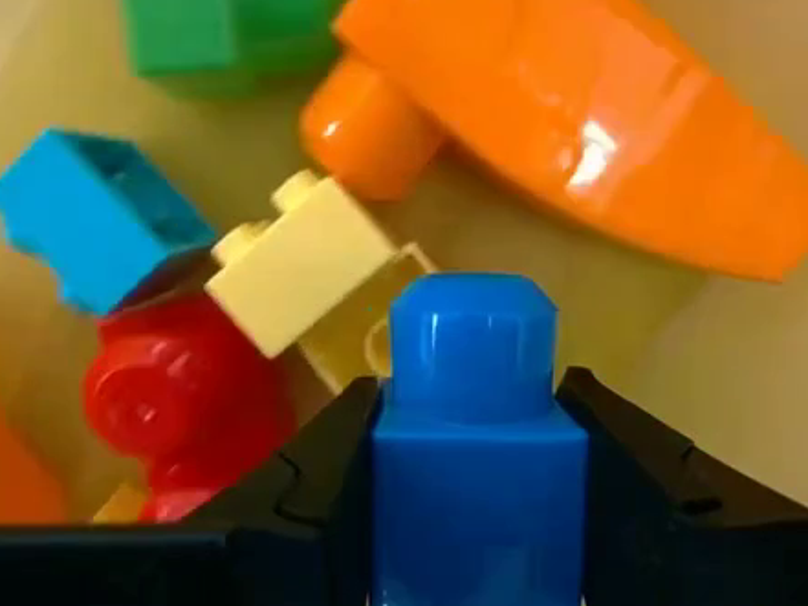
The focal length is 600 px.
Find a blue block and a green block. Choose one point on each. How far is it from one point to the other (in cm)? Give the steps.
Blue block: at (480, 447), depth ≈ 8.0 cm
Green block: at (228, 17), depth ≈ 10.4 cm
Difference in the image plane ≈ 8.1 cm
Depth difference = 10.4 - 8.0 = 2.4 cm
Distance = sqrt(difference in the image plane^2 + depth difference^2) = sqrt(8.1^2 + 2.4^2) = 8.4 cm
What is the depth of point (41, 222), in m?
0.11
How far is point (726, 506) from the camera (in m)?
0.06
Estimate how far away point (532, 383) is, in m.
0.09
